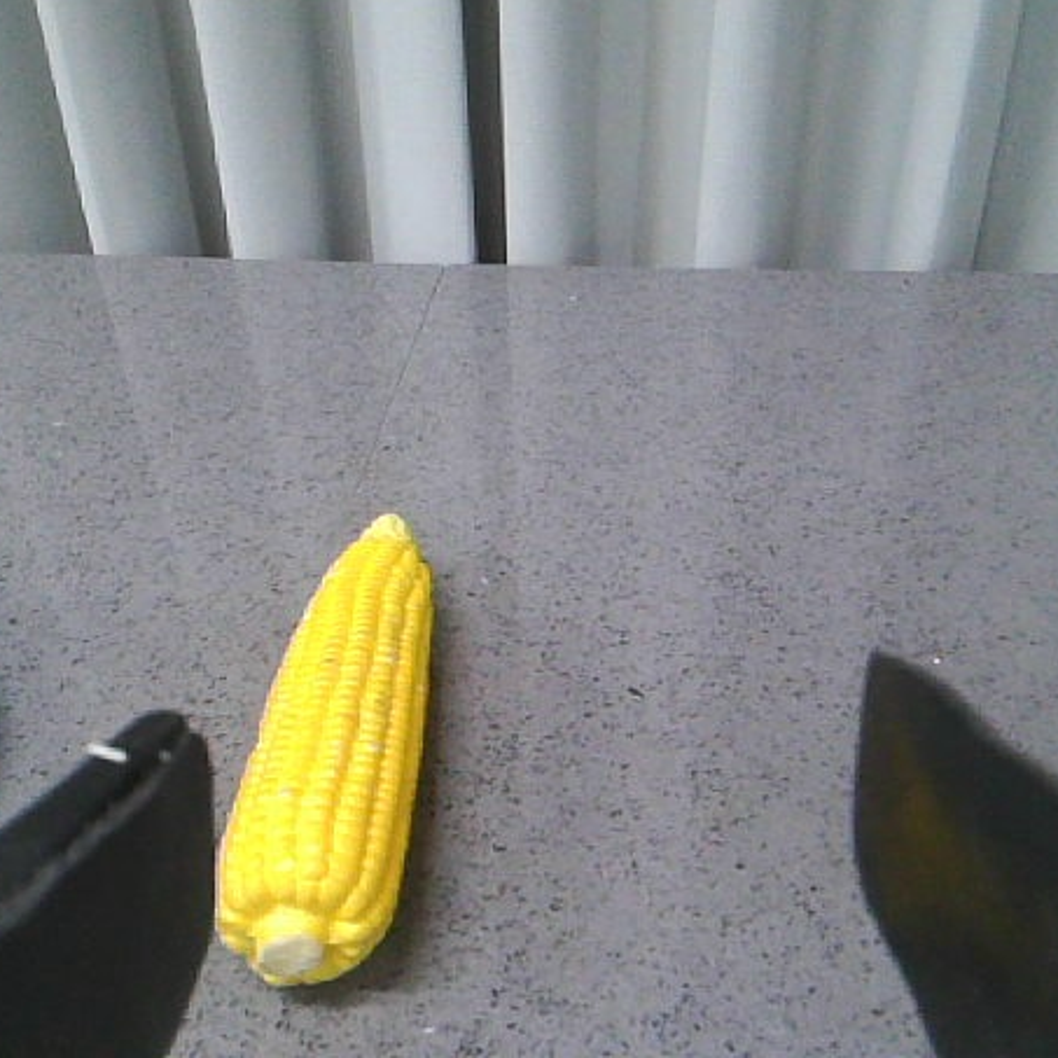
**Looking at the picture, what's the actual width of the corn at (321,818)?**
~4.5cm

